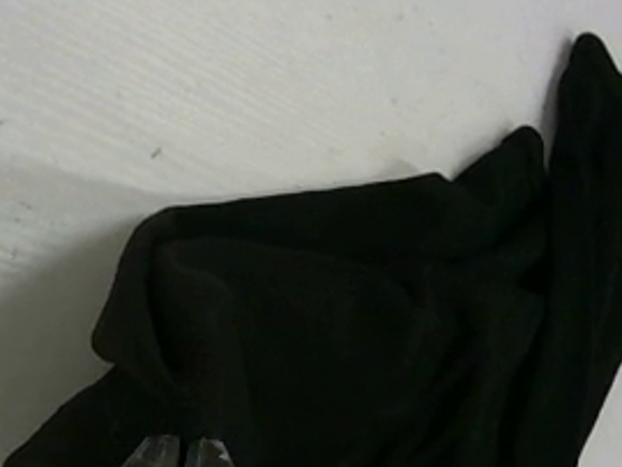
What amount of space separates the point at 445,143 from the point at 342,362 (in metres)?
0.120

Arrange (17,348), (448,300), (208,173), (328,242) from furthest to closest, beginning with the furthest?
(448,300)
(328,242)
(208,173)
(17,348)

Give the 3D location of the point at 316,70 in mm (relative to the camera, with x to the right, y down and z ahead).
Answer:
(1, -63, 366)

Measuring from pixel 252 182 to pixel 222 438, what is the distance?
0.329 feet

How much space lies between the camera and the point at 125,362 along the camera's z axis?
27.1cm

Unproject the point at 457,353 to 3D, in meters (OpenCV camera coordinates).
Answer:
(0.060, 0.050, 0.379)

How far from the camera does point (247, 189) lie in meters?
0.333

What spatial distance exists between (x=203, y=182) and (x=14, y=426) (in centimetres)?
11.1

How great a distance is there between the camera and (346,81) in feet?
1.232

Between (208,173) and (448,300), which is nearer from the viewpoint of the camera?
(208,173)

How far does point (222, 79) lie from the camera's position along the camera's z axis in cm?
33.6

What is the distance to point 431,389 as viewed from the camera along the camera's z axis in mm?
367

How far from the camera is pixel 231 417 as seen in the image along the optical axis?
0.288m

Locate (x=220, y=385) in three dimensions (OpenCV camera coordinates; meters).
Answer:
(-0.029, 0.049, 0.284)

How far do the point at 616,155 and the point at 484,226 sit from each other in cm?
9.2

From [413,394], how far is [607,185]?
0.156 metres

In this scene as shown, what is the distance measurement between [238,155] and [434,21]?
0.435 feet

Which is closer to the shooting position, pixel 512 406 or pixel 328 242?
pixel 328 242

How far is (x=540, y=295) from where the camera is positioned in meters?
0.411

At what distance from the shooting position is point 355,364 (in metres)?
0.343

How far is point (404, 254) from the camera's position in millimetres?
374

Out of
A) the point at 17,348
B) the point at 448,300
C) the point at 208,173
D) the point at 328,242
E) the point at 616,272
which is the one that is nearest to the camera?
the point at 17,348

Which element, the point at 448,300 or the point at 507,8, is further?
the point at 507,8
